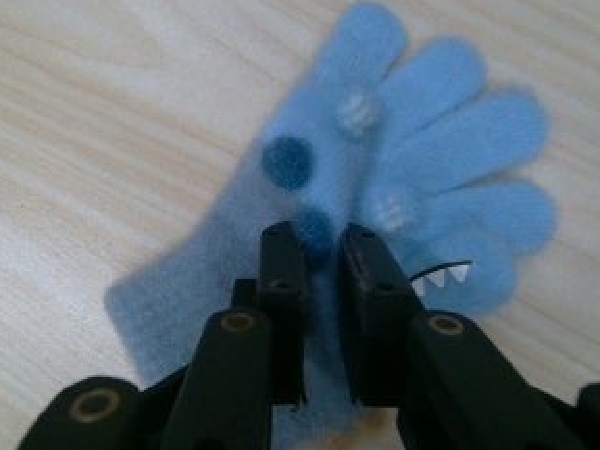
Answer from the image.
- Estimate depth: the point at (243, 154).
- I'd estimate 0.118 m.
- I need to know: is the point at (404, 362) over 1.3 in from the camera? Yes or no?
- yes
